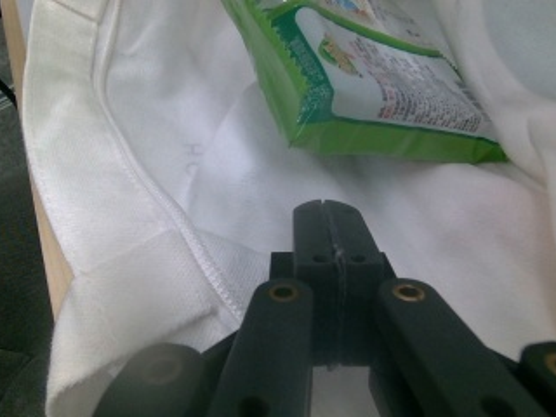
Q1. Compute the depth of the spot at (400, 251) in camera coordinates.
A1. 16.2 cm

Q2. Is the spot at (332, 108) more distant from the camera than 6 cm?
A2. yep

Q3. Is the distance from the camera to the spot at (433, 277) greater than the distance to the spot at (383, 264)?
A3. yep

